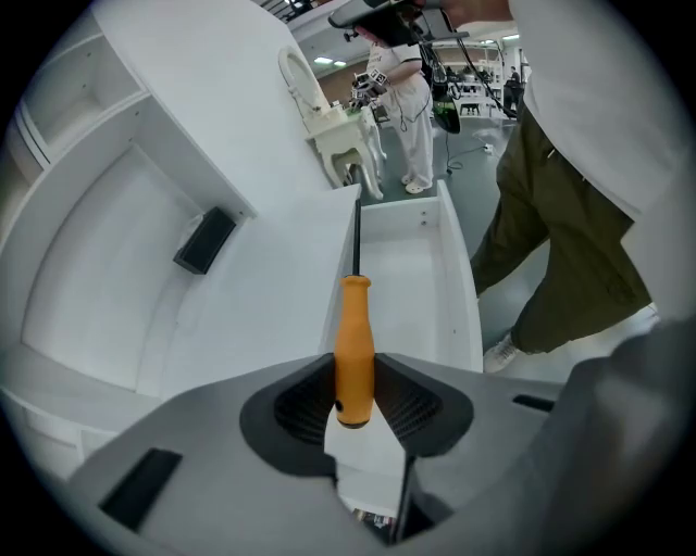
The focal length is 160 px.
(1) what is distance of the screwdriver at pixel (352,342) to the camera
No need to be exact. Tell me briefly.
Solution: The depth of the screwdriver at pixel (352,342) is 10 cm.
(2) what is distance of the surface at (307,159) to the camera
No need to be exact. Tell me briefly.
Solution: The depth of the surface at (307,159) is 111 cm.
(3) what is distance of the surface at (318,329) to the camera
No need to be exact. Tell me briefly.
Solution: The depth of the surface at (318,329) is 21 cm.
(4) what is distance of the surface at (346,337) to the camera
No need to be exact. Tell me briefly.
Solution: The depth of the surface at (346,337) is 11 cm.
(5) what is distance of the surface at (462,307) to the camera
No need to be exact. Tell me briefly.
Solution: The depth of the surface at (462,307) is 19 cm.
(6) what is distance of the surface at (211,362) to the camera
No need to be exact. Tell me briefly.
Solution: The depth of the surface at (211,362) is 24 cm.
